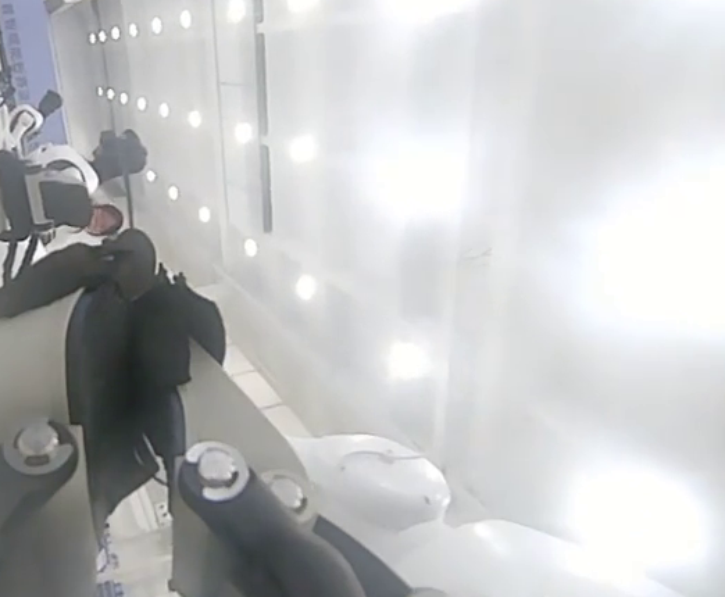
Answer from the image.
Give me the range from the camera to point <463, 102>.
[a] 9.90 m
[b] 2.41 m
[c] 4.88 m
[c]
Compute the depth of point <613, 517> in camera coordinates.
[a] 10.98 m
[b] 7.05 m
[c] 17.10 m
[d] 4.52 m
[d]
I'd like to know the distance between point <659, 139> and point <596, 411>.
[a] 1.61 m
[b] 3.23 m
[a]
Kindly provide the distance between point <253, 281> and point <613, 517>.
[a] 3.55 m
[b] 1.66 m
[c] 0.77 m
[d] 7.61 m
[a]
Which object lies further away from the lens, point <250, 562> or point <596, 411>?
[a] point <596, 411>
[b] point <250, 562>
[a]
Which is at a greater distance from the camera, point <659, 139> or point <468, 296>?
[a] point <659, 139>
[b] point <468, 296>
[b]
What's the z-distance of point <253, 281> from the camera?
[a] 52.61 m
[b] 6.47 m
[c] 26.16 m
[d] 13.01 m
[b]
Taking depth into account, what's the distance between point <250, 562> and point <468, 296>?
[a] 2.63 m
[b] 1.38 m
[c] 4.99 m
[c]
